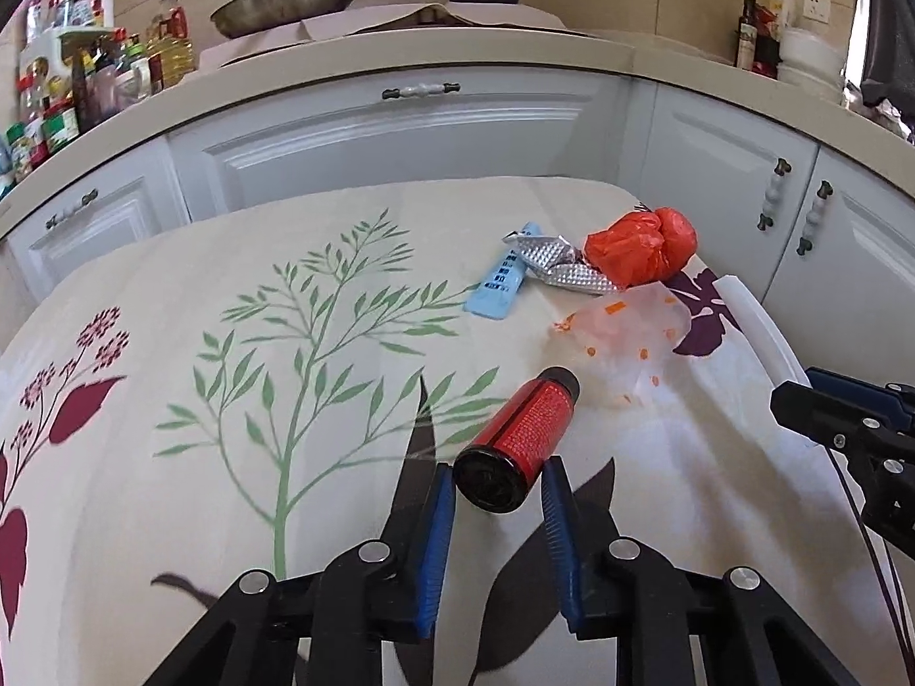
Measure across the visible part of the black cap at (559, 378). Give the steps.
Actual size: about 1.6 cm
Endpoints: (546, 369), (579, 393)
Apparent size = sqrt((579 - 546)^2 + (393 - 369)^2) = 41 px
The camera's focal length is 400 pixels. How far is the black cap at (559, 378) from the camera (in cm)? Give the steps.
Distance = focal length * actual size / apparent size = 400 * 1.6 / 41 = 15.6 cm
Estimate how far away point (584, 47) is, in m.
0.50
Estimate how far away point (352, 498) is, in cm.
13.9
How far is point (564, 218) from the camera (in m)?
0.31
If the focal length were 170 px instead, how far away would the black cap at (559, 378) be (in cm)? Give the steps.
Distance = focal length * actual size / apparent size = 170 * 1.6 / 41 = 6.6 cm
